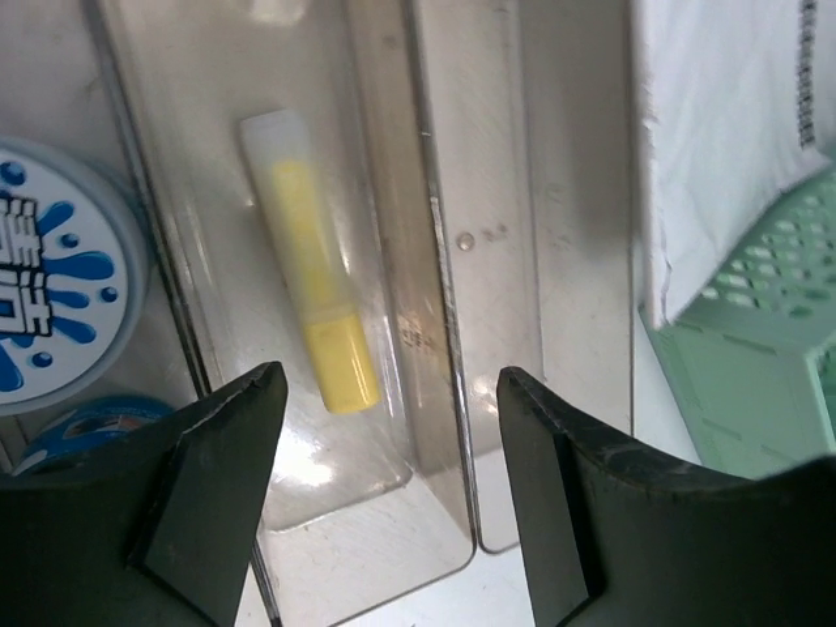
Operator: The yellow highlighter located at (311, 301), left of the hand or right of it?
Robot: left
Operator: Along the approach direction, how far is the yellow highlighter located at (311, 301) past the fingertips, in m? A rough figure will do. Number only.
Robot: 0.05
